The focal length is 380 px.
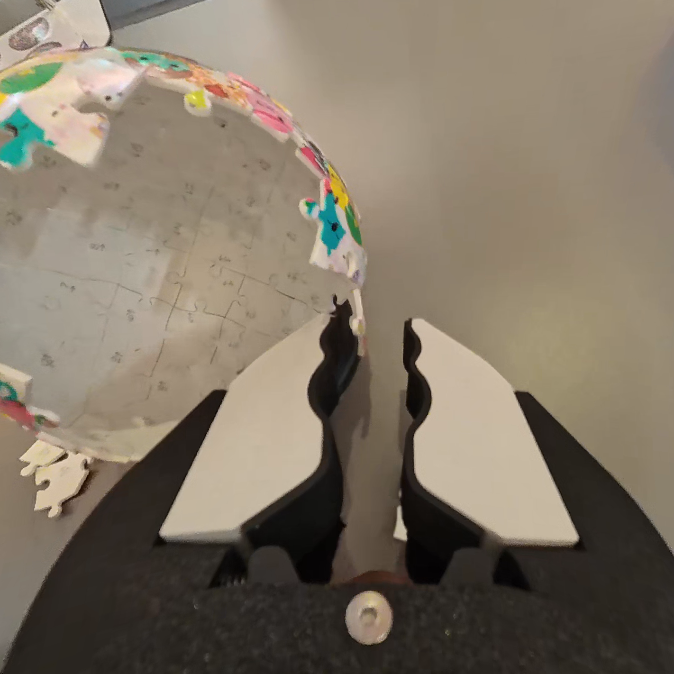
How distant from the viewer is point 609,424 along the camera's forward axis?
0.138m

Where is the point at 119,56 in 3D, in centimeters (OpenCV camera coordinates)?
(-4.9, -6.4, 9.6)

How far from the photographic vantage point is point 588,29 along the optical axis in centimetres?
22.8

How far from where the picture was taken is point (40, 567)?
0.637 ft

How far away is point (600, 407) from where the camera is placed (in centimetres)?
14.1

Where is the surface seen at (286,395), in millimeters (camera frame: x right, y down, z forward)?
(-11, 14, 92)

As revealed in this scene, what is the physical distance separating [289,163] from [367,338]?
0.101 m

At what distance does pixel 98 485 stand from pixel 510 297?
8.85 inches

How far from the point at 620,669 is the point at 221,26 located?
1.562 feet

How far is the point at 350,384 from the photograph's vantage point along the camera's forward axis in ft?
0.595

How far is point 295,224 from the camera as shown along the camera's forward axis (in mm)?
108

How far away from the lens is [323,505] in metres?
0.070

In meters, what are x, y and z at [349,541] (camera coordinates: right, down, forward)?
(0.006, 0.084, 0.152)

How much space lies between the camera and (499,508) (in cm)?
6.3

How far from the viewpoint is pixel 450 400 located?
87 millimetres

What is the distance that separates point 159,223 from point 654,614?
0.120 meters

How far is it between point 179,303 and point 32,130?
43mm
